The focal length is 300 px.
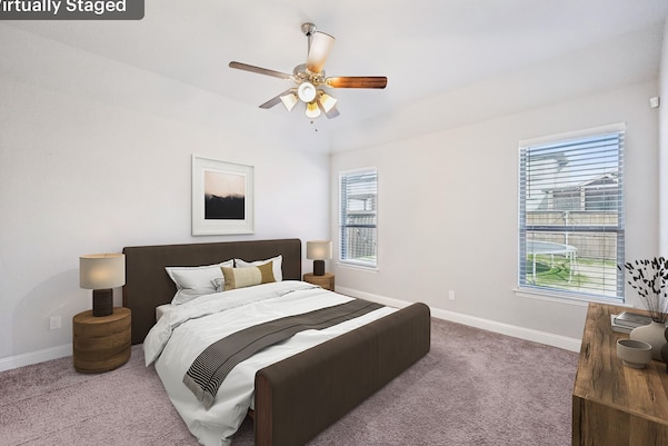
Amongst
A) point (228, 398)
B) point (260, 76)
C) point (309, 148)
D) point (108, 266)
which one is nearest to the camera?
point (228, 398)

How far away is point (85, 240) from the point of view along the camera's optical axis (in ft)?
9.61

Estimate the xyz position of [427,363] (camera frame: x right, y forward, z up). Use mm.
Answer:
(866, 2821, -1305)

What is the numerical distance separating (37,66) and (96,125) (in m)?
0.59

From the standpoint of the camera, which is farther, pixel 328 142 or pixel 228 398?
pixel 328 142

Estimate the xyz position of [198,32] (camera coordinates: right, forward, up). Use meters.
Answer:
(-1.15, 2.52, 1.60)

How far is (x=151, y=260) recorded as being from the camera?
10.5 feet

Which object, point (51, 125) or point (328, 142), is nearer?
point (51, 125)

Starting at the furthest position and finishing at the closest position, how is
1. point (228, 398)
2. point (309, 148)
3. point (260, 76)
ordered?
point (309, 148)
point (260, 76)
point (228, 398)

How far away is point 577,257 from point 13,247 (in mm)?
5383

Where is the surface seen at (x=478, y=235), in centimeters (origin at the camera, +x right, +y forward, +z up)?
(178, 376, -15)

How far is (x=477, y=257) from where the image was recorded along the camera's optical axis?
3780mm

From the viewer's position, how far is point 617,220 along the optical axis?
295 cm

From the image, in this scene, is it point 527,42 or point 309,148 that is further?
point 309,148

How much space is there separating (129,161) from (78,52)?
3.39ft

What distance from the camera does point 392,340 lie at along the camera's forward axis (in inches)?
97.0

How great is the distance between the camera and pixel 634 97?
111 inches

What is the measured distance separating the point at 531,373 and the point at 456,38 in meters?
2.96

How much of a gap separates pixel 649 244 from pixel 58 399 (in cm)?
501

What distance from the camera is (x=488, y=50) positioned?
9.13ft

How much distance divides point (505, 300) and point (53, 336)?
4718mm

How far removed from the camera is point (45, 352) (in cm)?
272

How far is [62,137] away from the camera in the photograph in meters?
2.80
